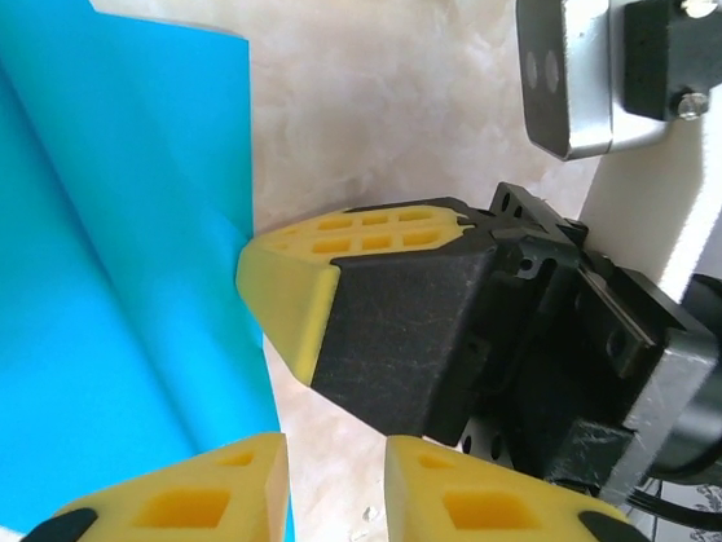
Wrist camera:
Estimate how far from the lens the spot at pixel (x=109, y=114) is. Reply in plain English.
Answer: Around 4.6 inches.
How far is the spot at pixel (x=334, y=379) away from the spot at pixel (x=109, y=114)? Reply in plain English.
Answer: They're about 3.3 inches apart.
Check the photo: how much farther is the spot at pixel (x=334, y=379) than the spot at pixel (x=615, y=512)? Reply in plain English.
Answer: Roughly 2.4 inches.
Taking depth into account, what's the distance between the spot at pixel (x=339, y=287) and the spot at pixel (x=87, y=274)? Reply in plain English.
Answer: Around 2.4 inches, point to point.
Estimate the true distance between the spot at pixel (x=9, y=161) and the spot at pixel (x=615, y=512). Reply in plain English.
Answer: Roughly 5.0 inches in a straight line.
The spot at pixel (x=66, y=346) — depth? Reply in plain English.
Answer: Somewhere near 4.7 inches.
